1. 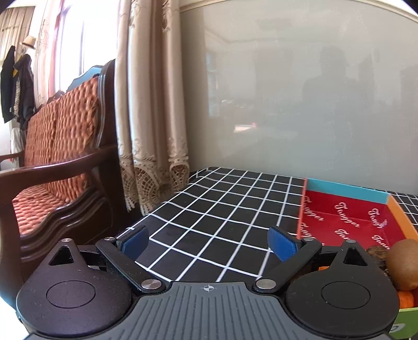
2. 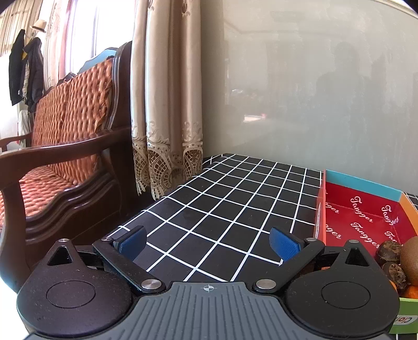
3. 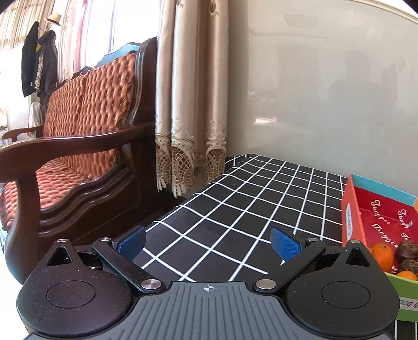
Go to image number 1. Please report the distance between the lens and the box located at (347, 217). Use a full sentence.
The box located at (347, 217) lies at roughly 26.8 cm from the camera.
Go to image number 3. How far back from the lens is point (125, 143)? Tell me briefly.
Along the camera's viewing axis, point (125, 143) is 52.8 cm out.
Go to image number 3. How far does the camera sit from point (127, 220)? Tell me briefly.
The range from the camera to point (127, 220) is 61.3 cm.
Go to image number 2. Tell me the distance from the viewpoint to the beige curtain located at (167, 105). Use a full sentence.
Judging by eye, the beige curtain located at (167, 105) is 49.7 cm from the camera.
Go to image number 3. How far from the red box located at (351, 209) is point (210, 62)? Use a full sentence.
The red box located at (351, 209) lies at a distance from point (210, 62) of about 49.4 cm.
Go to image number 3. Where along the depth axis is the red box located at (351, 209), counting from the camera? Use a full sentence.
The estimated depth of the red box located at (351, 209) from the camera is 19.5 cm.
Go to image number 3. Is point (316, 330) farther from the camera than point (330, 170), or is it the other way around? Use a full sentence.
Between point (316, 330) and point (330, 170), the greater distance from the camera belongs to point (330, 170).
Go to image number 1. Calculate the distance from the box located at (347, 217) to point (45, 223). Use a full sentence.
The distance from the box located at (347, 217) to point (45, 223) is 75.9 cm.
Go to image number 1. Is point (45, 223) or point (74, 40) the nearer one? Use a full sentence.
Of point (45, 223) and point (74, 40), the one in front from the camera's view is point (45, 223).
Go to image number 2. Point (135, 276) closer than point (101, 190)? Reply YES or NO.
YES
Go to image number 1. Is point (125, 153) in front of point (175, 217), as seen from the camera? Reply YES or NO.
NO
